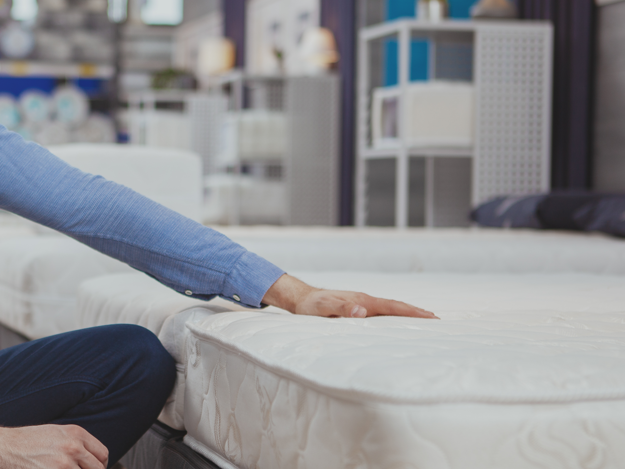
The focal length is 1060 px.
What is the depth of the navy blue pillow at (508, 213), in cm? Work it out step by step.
Opposite edges: (470, 213), (537, 215)
True size ≈ 23.1 cm
Apparent size = √((537 - 470)² + (215 - 213)²) = 67 px
Depth = focal length × true size / apparent size = 1060 × 23.1 / 67 = 365.5 cm
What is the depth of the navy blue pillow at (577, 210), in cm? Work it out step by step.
Opposite edges: (536, 215), (618, 194)
True size ≈ 26.8 cm
Apparent size = √((618 - 536)² + (215 - 194)²) = 85 px
Depth = focal length × true size / apparent size = 1060 × 26.8 / 85 = 334.2 cm
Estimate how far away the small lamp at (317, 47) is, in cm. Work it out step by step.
Opposite edges: (316, 27), (316, 74)
True size ≈ 25.5 cm
Apparent size = 74 - 27 = 47 px
Depth = focal length × true size / apparent size = 1060 × 25.5 / 47 = 575.1 cm
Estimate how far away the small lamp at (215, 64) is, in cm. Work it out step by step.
Opposite edges: (208, 37), (208, 86)
True size ≈ 32.8 cm
Apparent size = 86 - 37 = 49 px
Depth = focal length × true size / apparent size = 1060 × 32.8 / 49 = 709.6 cm
